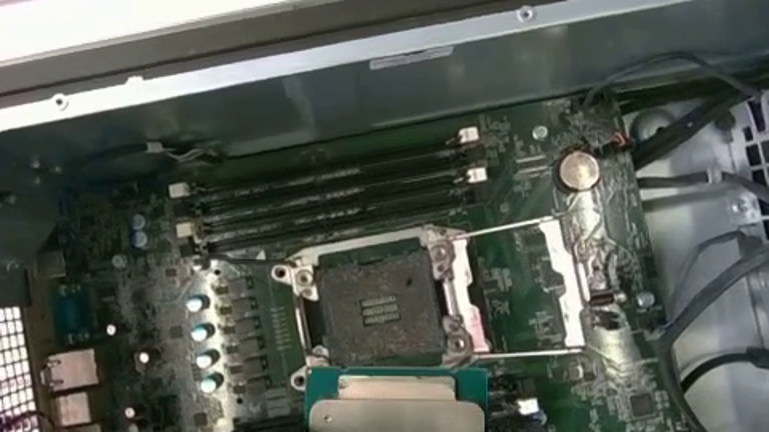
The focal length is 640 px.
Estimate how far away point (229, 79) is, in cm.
18.4
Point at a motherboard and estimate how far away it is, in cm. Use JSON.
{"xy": [461, 240], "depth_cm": 31.6}
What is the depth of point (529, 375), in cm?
32.1
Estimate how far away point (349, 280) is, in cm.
32.3
